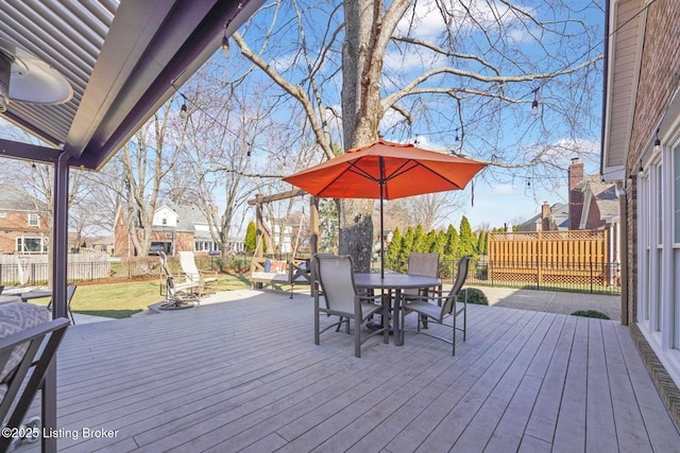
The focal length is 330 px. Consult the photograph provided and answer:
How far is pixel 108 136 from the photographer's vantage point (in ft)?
11.6

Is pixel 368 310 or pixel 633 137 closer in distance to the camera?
pixel 368 310

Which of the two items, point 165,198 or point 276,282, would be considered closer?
point 276,282

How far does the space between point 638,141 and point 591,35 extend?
12.1 feet

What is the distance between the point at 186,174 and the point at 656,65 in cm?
1854

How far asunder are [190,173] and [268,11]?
12198 millimetres

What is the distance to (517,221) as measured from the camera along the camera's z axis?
121ft

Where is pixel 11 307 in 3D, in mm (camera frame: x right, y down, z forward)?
(-1425, 350, 1432)

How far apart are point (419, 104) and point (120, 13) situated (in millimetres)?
8250

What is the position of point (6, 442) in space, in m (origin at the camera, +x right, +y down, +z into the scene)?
(-1.40, 0.91, 1.39)

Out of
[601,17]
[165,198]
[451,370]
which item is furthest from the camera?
[165,198]

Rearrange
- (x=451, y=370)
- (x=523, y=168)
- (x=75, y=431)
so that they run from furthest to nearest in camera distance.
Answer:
(x=523, y=168) > (x=451, y=370) > (x=75, y=431)

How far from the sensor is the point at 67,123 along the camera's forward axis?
3.81 meters

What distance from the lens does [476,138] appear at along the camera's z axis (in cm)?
880

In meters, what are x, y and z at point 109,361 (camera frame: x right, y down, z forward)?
(-2.29, 1.34, 3.28)

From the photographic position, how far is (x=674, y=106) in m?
2.34

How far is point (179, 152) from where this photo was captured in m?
15.9

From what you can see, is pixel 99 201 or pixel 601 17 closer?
pixel 601 17

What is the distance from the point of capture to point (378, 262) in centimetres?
1914

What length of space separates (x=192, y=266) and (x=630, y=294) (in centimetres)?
817

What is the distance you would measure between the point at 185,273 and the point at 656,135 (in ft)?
26.4

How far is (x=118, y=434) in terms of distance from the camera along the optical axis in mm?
2041

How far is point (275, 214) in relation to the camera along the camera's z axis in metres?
21.3
